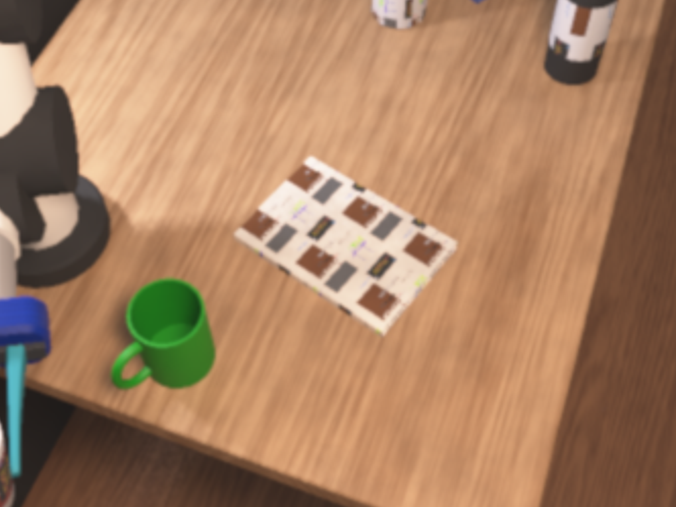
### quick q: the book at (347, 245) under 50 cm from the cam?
No.

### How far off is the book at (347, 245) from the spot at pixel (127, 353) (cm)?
Approx. 26.0 cm.

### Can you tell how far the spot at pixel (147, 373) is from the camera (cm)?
Approx. 88.3 cm.

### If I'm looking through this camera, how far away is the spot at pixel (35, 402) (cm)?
Approx. 153.9 cm.

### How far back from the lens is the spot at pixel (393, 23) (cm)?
Approx. 114.8 cm.

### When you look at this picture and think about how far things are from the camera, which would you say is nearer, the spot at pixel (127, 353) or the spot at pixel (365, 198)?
The spot at pixel (127, 353).

